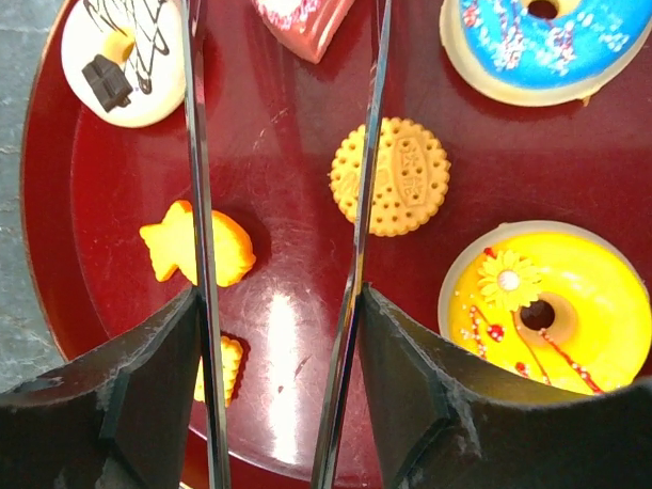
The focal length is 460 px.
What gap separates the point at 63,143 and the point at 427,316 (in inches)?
8.01

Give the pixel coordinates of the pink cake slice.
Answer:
(305, 10)

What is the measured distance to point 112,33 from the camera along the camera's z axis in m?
0.198

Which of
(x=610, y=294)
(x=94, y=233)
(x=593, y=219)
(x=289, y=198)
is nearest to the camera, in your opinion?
(x=610, y=294)

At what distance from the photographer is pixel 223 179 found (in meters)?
0.219

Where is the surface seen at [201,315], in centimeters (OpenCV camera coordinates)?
(-3.7, 2.1, 13.5)

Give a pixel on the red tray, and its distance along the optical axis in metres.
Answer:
(529, 170), 0.190 metres

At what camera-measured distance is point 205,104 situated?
0.222 metres

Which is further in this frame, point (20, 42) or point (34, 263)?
point (20, 42)

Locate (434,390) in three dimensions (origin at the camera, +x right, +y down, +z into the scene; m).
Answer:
(0.017, 0.023, 0.075)

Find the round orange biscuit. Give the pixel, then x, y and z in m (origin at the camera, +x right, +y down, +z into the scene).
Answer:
(391, 177), at (0.026, -0.027, 0.190)

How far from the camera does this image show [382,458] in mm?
113

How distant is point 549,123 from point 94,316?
9.03 inches

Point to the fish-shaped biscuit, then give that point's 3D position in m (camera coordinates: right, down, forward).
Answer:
(233, 250), at (-0.041, 0.003, 0.198)

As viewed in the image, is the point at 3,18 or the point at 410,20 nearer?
the point at 410,20

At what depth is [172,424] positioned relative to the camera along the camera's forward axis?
10.2cm

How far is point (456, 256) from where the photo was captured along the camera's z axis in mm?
196

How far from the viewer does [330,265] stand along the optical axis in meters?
0.207

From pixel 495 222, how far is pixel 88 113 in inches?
8.27

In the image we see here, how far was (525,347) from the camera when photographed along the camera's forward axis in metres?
0.163

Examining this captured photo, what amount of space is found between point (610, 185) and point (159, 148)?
0.198 metres
